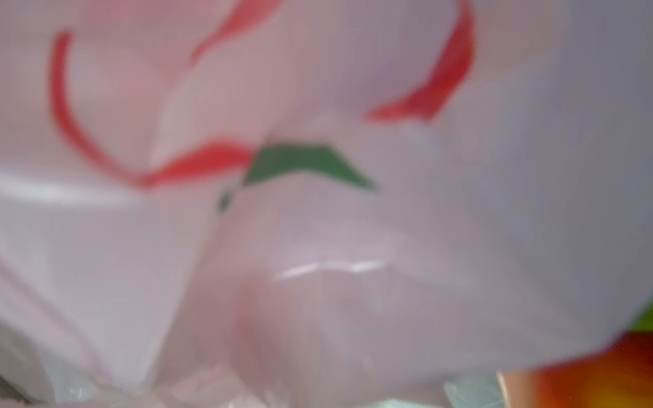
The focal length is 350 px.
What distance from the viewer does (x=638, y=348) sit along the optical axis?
145mm

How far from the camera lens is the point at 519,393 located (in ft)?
0.55

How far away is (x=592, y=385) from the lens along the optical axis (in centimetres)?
14.2

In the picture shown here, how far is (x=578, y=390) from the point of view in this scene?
144mm

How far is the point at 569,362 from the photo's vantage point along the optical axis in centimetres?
15.3

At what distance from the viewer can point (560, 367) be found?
0.15m
